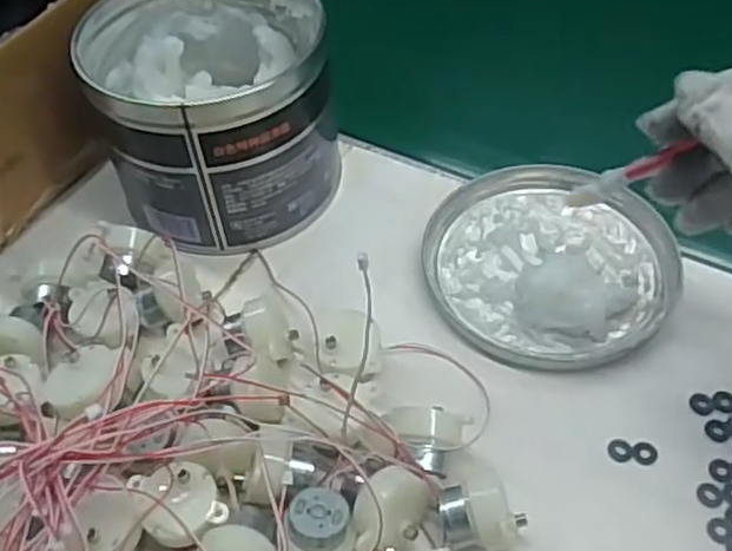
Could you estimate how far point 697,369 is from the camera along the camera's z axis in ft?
1.21

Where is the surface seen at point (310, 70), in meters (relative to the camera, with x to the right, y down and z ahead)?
(-0.028, -0.103, 0.390)

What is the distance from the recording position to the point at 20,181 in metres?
0.42

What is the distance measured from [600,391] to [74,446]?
231 millimetres

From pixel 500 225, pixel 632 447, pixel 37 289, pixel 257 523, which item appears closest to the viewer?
pixel 257 523

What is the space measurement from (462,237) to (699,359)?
0.442ft

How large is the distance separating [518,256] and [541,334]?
0.05 meters

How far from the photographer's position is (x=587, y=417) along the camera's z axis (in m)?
0.35

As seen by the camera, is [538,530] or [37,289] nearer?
[538,530]

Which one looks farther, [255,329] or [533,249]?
[533,249]

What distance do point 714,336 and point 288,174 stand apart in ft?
0.75

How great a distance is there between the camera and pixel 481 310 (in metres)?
0.40

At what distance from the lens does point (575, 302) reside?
0.38 meters

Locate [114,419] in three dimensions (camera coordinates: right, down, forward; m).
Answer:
(-0.099, 0.057, 0.307)

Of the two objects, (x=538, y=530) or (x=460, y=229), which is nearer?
(x=538, y=530)

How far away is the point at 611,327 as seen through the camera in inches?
15.16

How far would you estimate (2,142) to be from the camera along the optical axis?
0.41 metres

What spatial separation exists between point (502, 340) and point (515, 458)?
63 millimetres

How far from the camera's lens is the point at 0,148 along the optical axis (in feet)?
1.33

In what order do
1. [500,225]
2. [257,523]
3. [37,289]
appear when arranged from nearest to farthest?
1. [257,523]
2. [37,289]
3. [500,225]

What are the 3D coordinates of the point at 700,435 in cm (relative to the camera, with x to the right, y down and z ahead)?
(15.0, 7.2, 34.9)

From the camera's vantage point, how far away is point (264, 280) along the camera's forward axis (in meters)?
0.42

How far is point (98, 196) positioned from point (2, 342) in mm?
138
